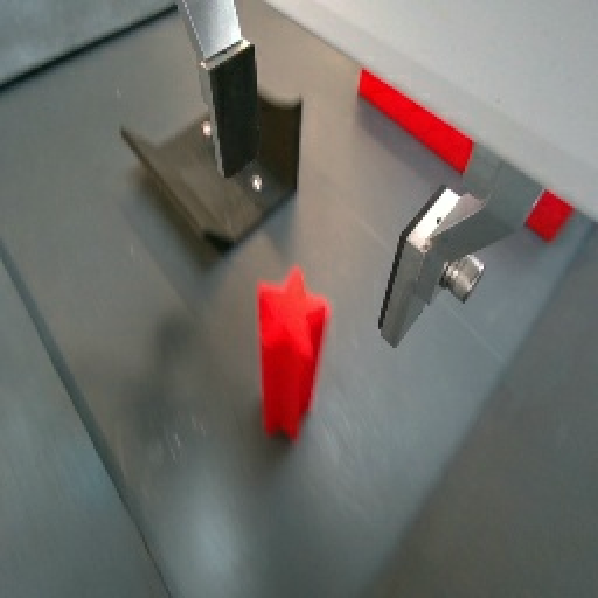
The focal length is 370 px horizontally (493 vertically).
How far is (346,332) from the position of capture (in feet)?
0.932

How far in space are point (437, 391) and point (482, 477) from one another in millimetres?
59

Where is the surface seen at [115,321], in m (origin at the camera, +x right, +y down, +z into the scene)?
(-0.136, 0.013, 0.280)

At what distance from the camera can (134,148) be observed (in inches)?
12.11

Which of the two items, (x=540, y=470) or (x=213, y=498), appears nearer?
(x=540, y=470)

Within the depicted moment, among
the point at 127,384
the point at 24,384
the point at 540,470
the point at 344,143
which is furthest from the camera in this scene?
the point at 344,143

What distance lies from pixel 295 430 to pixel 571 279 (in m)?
0.248

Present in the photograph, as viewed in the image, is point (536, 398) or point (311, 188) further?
point (311, 188)

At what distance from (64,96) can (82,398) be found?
0.275 metres

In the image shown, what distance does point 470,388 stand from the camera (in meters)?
0.269

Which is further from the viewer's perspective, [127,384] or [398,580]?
[127,384]

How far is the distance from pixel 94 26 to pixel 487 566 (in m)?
0.535

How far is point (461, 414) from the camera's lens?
0.854 ft

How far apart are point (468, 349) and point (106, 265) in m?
0.297

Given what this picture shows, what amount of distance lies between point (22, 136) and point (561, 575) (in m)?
0.490

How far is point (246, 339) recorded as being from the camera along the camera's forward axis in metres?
0.278

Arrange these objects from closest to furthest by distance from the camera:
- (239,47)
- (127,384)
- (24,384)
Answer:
(239,47)
(24,384)
(127,384)

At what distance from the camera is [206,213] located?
310 mm

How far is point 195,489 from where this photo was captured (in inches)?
9.14

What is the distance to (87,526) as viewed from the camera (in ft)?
0.642

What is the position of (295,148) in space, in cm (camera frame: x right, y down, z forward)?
(0.3, -9.6, 31.1)

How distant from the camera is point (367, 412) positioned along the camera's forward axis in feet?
0.847

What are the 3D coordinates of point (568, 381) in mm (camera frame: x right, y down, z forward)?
(177, 40, 231)
